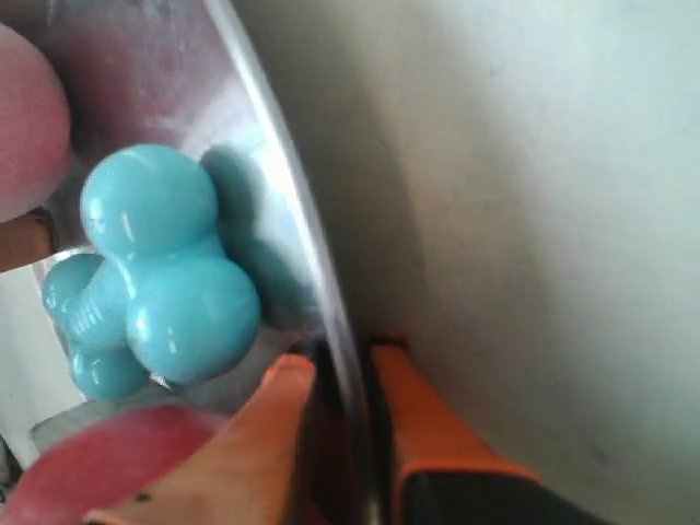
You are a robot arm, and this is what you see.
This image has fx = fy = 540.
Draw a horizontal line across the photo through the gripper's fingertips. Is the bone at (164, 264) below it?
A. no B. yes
A

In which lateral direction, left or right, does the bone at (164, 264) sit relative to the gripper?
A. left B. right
A

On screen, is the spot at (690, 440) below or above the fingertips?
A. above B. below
B

